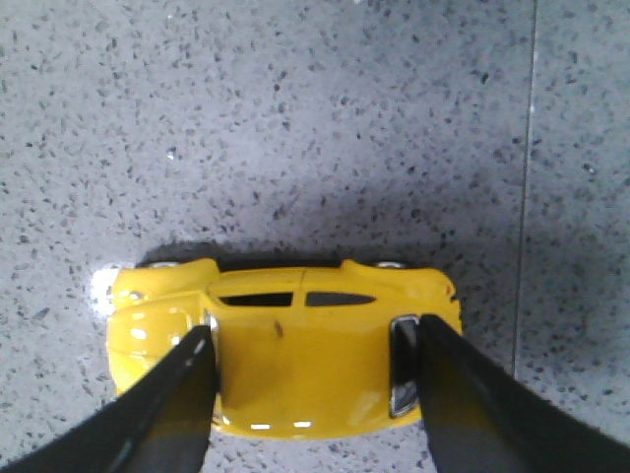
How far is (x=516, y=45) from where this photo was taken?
0.15m

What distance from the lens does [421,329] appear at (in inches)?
4.28

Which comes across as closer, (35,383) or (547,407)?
(547,407)

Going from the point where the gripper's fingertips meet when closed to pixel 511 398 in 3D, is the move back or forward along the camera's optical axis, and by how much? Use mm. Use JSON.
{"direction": "back", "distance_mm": 38}

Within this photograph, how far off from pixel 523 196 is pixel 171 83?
114mm

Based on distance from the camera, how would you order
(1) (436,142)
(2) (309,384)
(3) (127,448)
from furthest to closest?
(1) (436,142) → (2) (309,384) → (3) (127,448)

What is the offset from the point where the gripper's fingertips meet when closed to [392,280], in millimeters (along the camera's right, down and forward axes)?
(19, -17, 16)

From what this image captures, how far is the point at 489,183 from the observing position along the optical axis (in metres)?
0.15

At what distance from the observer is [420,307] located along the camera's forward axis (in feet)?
0.41

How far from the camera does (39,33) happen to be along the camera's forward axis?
0.15 meters

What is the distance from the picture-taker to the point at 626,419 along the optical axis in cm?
15.8

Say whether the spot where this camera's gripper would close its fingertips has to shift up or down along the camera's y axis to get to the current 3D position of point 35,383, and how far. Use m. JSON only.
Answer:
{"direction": "down", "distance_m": 0.021}

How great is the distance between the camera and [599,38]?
0.14 metres

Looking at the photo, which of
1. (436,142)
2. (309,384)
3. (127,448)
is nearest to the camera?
(127,448)

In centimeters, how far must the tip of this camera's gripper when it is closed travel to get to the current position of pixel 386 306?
1.9

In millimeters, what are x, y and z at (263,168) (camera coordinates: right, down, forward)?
(-15, -18, 153)

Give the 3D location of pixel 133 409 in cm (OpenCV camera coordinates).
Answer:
(-2.9, 2.9, 7.8)

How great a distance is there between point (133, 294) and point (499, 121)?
4.71 inches

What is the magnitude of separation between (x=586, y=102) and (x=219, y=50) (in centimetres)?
11.2

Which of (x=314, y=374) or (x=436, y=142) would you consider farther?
(x=436, y=142)

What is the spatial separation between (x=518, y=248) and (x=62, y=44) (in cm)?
15.5

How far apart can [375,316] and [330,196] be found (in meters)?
0.05

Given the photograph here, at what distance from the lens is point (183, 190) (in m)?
0.15

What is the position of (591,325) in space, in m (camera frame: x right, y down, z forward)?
(0.088, 0.032, 0.155)

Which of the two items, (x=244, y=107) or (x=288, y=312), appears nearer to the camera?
(x=288, y=312)

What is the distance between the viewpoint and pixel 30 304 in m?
0.16
